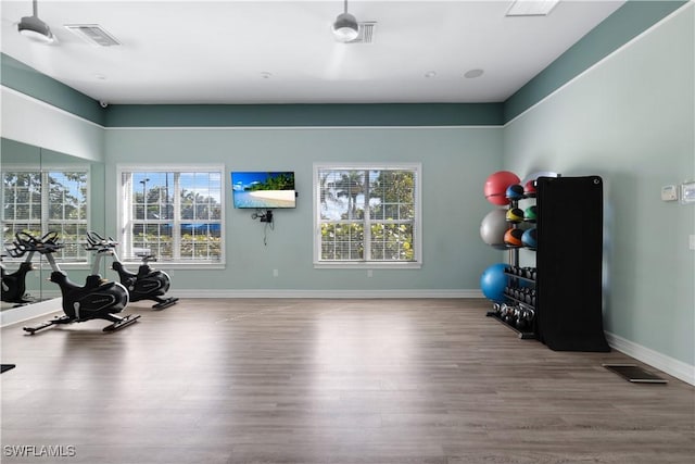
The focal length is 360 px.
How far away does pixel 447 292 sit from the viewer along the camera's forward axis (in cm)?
630

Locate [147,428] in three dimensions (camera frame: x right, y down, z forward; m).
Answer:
(-1.23, 1.21, 2.22)

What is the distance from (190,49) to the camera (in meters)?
4.34

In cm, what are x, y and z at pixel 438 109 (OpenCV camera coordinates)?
(157, -213, 628)

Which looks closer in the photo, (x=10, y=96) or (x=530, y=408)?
(x=530, y=408)

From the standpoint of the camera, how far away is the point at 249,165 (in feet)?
20.8

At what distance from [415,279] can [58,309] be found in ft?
18.3

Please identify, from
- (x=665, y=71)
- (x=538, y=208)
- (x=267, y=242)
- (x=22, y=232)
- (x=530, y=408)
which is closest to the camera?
(x=530, y=408)

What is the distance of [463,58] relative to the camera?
4.59 m

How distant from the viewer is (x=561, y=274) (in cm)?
371

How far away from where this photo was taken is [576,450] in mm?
2010

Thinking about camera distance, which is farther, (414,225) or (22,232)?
(414,225)

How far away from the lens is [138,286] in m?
5.45

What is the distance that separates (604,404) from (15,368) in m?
4.76

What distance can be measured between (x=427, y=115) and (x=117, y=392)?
18.8 ft

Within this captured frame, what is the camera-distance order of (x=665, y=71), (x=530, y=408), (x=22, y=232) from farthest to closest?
(x=22, y=232), (x=665, y=71), (x=530, y=408)

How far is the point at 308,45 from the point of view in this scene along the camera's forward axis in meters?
4.24

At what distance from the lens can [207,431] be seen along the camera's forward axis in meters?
2.19

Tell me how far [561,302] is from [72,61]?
655 cm

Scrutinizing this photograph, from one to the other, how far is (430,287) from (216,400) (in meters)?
4.45

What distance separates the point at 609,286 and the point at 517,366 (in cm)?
147

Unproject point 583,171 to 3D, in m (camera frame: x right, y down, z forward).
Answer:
(2.72, -0.70, 4.16)

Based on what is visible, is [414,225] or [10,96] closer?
[10,96]
